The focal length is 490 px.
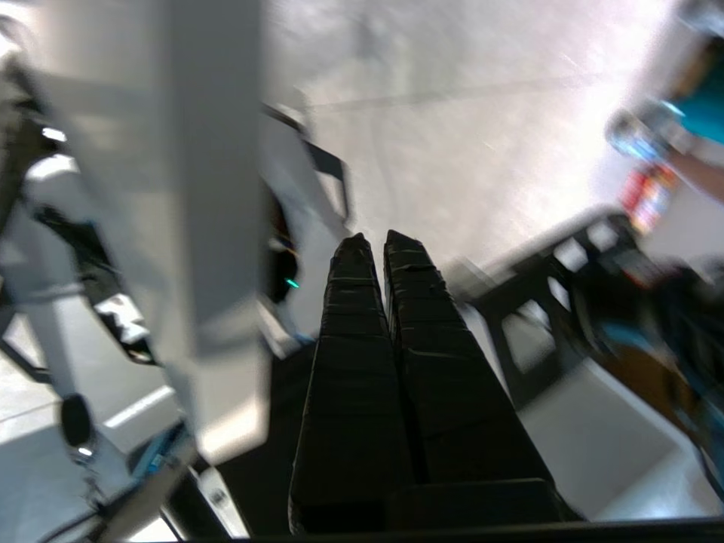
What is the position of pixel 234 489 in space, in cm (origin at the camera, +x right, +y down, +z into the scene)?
(-9.3, 15.9, 35.2)

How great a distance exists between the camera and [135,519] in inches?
13.88

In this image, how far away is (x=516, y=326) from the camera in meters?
0.50

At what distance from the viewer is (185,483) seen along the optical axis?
0.37 metres

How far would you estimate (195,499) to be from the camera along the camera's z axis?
37.4 cm

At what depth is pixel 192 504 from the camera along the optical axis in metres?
0.37

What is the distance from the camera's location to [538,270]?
0.51m

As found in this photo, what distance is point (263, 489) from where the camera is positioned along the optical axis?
1.164ft

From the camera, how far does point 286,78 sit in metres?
0.94

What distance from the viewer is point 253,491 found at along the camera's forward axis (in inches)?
13.97
